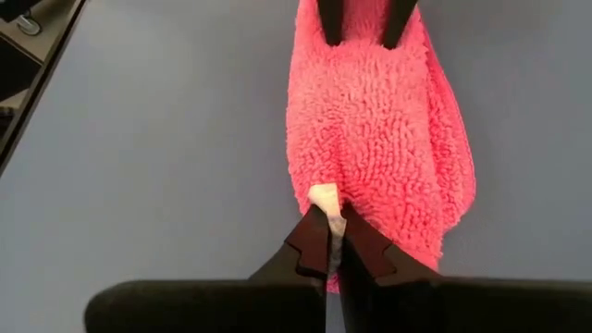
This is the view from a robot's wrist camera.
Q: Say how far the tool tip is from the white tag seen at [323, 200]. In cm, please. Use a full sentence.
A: Distance from the claw tips to the white tag seen at [323, 200] is estimated at 1.0 cm.
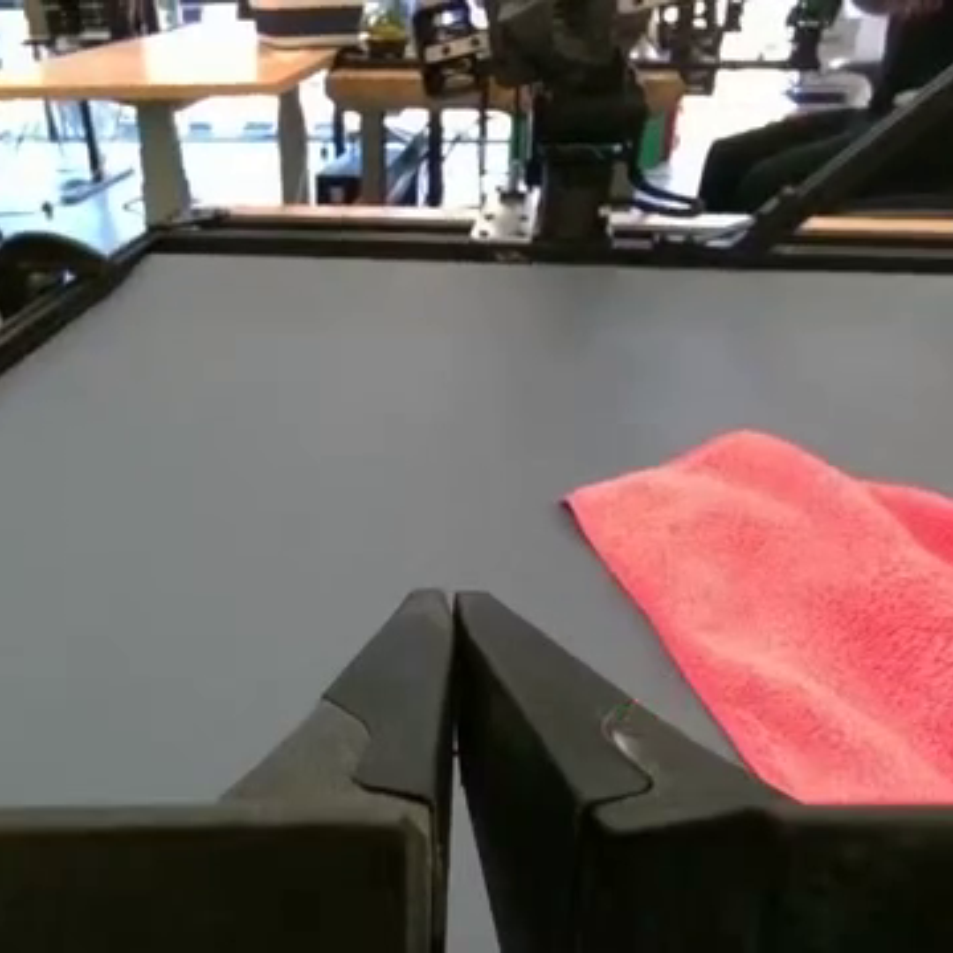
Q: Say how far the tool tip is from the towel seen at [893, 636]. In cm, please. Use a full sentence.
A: Distance from the claw tips to the towel seen at [893, 636] is estimated at 27.4 cm.
